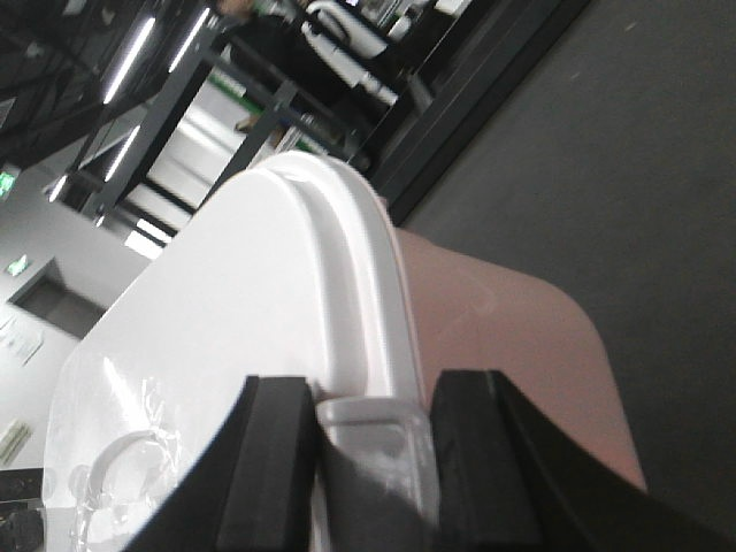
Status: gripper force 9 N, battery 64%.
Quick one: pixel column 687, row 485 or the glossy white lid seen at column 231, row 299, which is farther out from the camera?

Pixel column 687, row 485

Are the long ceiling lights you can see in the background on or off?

They are on.

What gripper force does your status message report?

The reported gripper force is 9 N.

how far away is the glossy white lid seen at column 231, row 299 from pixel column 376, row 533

~95 mm

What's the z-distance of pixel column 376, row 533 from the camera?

~93 mm

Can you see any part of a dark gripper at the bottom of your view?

Yes, dark fingers are visible.

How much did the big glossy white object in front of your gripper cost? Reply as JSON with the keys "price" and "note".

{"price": null, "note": "The price can't be told from the photo."}

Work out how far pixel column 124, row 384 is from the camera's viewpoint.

~218 mm

